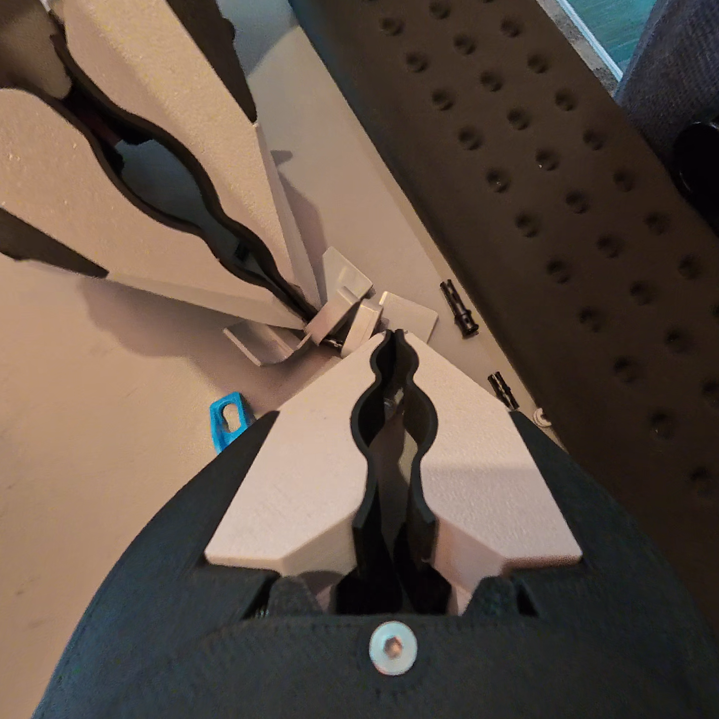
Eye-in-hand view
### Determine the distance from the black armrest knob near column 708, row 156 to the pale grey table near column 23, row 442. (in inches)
10.3

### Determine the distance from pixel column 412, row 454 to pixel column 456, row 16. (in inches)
7.4

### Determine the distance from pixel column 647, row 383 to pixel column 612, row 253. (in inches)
2.0

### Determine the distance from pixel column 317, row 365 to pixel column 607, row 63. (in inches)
86.0

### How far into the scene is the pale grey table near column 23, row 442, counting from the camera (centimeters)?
14.9

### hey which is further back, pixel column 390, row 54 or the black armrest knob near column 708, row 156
pixel column 390, row 54

